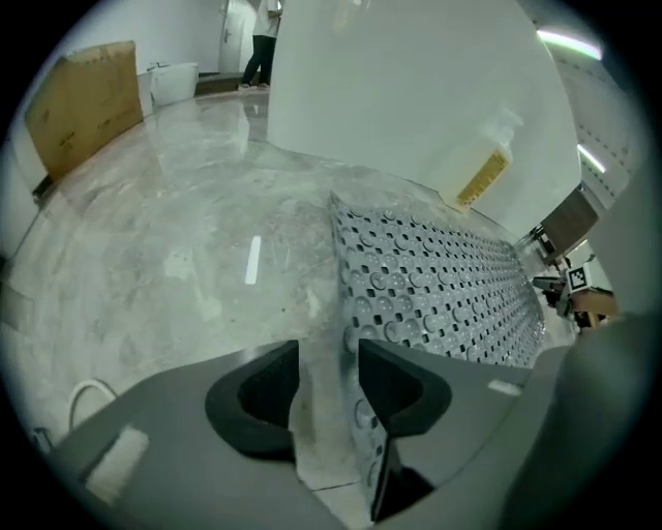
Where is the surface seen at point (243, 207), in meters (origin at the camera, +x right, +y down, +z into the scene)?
(-0.114, -0.075, 0.182)

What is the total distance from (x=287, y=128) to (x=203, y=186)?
7.95 inches

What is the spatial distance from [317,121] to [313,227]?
0.239 meters

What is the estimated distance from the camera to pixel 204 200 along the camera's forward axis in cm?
17.3

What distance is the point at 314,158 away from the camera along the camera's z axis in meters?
0.293

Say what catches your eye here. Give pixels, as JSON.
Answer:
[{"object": "white tub", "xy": [393, 93]}, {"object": "bottle", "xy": [481, 171]}]

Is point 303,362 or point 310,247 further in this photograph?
point 310,247

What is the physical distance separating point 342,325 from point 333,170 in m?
0.285

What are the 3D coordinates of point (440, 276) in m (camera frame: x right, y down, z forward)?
(0.156, 0.017, 0.196)

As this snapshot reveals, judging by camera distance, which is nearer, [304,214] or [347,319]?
[347,319]

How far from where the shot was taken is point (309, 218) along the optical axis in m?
0.198

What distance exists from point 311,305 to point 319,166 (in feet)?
0.890

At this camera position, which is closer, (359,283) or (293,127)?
(359,283)

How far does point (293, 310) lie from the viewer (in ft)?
0.450

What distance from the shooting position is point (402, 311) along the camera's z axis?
142 millimetres

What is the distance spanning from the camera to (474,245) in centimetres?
27.0

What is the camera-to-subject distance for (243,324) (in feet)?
0.392

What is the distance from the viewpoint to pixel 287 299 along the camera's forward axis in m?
0.140
